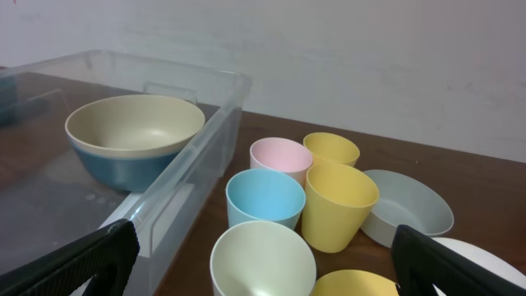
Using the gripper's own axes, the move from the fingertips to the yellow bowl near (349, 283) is 3 inches right, 5 inches down and 4 inches forward.
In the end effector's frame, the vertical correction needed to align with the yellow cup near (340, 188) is 4 inches down.
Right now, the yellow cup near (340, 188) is 10 inches from the gripper tips.
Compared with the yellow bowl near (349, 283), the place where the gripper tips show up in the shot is higher.
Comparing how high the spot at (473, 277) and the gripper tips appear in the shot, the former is lower.
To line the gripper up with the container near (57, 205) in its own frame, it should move 9 inches left and 5 inches down.
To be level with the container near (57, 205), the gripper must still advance 7 inches.
